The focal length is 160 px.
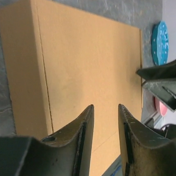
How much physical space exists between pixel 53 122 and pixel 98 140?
90mm

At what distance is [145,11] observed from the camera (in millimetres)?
515

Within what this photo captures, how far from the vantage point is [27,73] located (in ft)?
0.539

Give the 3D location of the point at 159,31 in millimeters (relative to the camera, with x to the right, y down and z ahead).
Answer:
(300, -236, 633)

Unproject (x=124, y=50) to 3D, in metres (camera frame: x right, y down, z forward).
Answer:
(0.064, -0.067, 0.278)

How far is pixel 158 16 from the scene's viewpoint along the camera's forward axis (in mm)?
636

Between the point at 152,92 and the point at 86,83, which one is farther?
the point at 152,92

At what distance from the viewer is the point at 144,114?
567mm

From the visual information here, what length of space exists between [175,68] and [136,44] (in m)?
0.097

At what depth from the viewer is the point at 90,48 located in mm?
205

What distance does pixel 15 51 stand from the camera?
170mm

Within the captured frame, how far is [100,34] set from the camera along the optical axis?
222 millimetres

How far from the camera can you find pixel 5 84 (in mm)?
189

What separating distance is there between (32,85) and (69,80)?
39 mm

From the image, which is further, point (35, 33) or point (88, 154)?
point (35, 33)

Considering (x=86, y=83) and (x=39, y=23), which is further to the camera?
(x=86, y=83)

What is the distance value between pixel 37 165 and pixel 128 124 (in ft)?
0.209

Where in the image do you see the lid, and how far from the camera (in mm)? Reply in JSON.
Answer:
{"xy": [88, 65], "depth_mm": 204}
